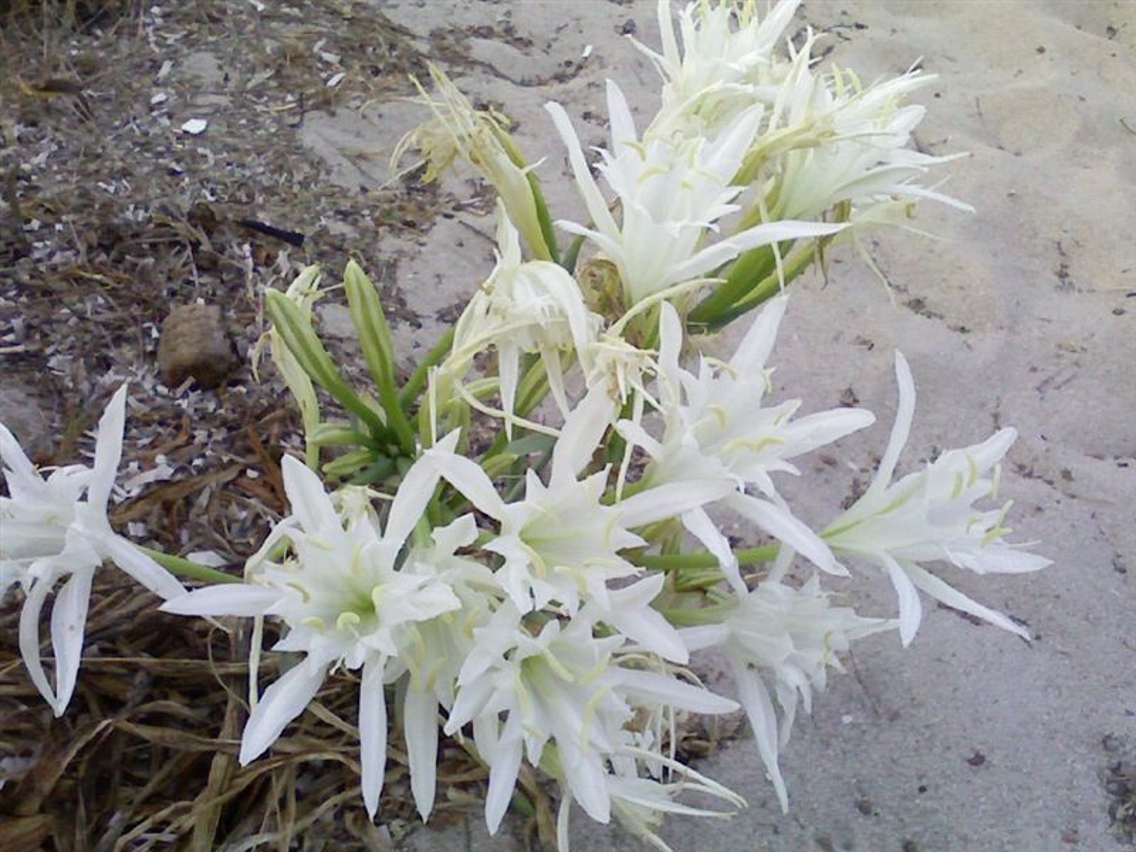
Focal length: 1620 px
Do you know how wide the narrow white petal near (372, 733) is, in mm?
For the narrow white petal near (372, 733), the width is 10 millimeters.
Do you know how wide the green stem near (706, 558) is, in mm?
The span of the green stem near (706, 558) from edge to edge is 7 millimeters.
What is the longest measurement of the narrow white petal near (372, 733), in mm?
Along its longest axis, the narrow white petal near (372, 733) measures 61 millimeters.
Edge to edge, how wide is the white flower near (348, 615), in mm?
Width-wise, the white flower near (348, 615) comes in at 130 millimeters.
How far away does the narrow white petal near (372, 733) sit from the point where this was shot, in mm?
From the lens, the narrow white petal near (372, 733) is about 613 millimeters away.
